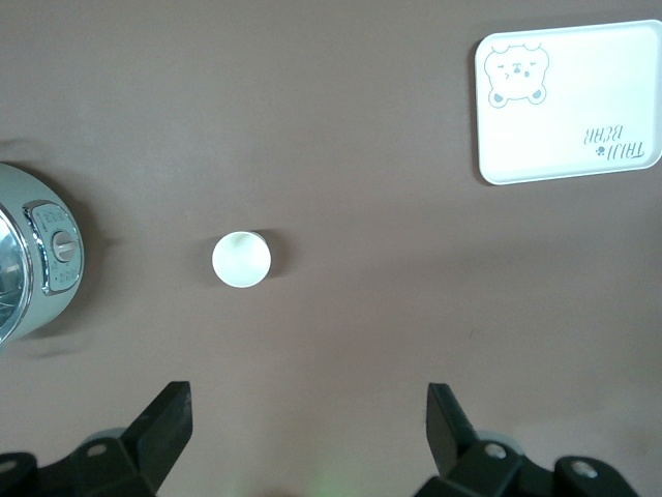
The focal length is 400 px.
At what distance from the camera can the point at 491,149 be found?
2.048 feet

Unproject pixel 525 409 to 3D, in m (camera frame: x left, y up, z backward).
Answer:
(-0.345, -0.281, -0.716)

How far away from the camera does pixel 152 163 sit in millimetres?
586

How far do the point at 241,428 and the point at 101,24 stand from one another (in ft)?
2.111

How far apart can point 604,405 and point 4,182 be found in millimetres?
1005

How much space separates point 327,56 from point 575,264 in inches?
20.76

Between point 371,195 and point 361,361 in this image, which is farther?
point 361,361

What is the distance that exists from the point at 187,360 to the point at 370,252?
0.342m

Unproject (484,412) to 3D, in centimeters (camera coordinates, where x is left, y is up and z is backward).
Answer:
(-26.7, -28.4, -70.9)

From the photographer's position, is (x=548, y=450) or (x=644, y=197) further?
(x=548, y=450)

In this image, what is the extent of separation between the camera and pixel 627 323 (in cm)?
70.5

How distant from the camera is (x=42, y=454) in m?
0.650

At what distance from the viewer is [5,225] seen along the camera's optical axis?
46.5 cm

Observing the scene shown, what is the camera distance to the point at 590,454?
745 millimetres

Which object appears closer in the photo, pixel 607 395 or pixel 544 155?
pixel 544 155

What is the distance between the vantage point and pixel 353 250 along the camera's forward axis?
2.085 feet

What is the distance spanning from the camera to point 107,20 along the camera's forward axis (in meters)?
0.547

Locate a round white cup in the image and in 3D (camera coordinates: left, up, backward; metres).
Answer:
(241, 258), at (0.124, -0.007, -0.539)
